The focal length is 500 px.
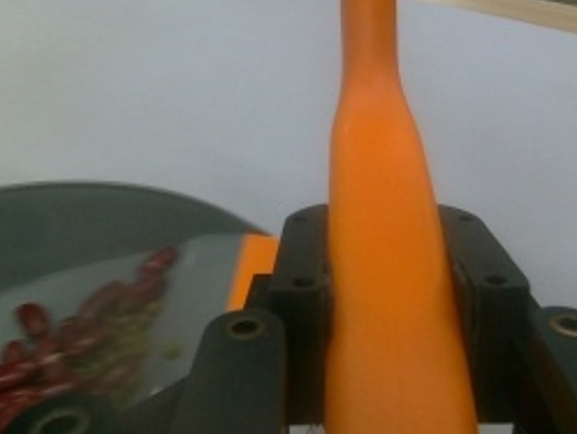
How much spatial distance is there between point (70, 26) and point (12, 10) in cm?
6.0

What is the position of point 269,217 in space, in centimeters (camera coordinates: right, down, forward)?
(-0.7, 0.0, 20.0)

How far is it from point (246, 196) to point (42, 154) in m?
0.10

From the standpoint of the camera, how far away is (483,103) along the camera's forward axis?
24.8 cm

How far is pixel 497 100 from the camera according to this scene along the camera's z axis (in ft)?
0.81

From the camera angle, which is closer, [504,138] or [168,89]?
[504,138]

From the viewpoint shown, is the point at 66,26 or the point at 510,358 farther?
the point at 66,26

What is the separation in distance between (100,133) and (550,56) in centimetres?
24.8

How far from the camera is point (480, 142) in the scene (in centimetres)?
22.4

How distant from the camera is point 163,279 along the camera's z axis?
0.589 ft

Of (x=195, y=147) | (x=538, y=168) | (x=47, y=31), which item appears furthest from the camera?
(x=47, y=31)

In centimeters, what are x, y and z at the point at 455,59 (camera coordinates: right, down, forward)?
(9.7, -9.1, 28.2)

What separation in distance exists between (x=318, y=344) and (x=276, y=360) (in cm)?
1.5

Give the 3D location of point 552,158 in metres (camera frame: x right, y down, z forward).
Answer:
(0.117, -0.026, 0.212)

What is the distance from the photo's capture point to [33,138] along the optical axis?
25.5 cm

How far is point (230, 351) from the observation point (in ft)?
0.22

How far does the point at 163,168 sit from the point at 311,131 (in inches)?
2.77

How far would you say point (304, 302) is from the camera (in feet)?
0.25

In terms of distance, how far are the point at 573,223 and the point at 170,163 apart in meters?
0.17

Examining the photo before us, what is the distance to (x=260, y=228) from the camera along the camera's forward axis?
196 millimetres

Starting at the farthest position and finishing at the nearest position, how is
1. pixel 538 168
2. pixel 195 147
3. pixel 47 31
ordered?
pixel 47 31
pixel 195 147
pixel 538 168

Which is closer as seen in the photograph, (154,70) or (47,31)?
(154,70)

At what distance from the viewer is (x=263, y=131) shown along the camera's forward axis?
244 millimetres
